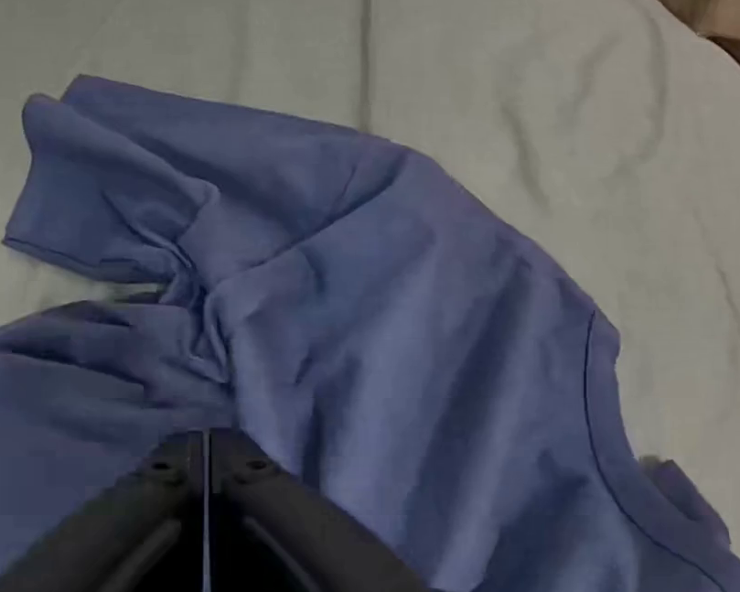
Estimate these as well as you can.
Okay, the spot at (359, 532) versus the spot at (208, 161): which one's closer to the camera?
The spot at (359, 532)
Out of the spot at (181, 68) and the spot at (551, 319), which is closer in?
The spot at (551, 319)
The spot at (68, 301) is less than 0.4 m from camera, true?
Yes
depth of the spot at (390, 145)
Report lengths in m.
0.252 m
i need the depth for the spot at (10, 100)
Report lengths in m.
0.269 m
